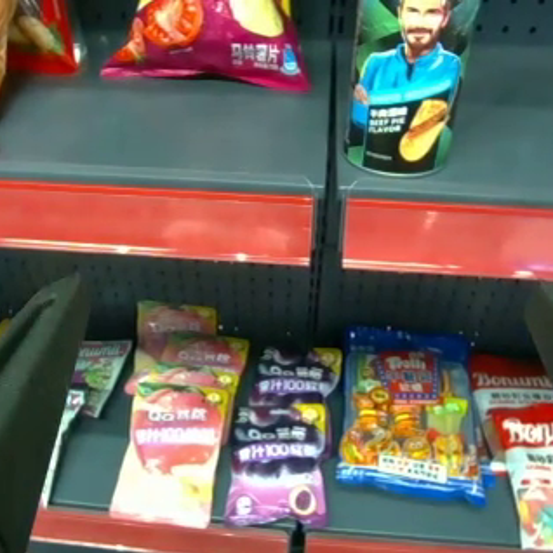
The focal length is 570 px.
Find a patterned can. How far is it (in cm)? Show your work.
Location: (414, 32)
Edges: (353, 79), (459, 90)
Span in the image = sqrt((459 - 353)**2 + (90 - 79)**2) = 107 px
True span ~ 5.9 cm
Distance from the camera = focal length * true span / span in the image = 570 * 5.9 / 107 = 31.4 cm
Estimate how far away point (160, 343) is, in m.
0.762
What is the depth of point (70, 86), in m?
0.453
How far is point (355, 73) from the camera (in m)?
0.327
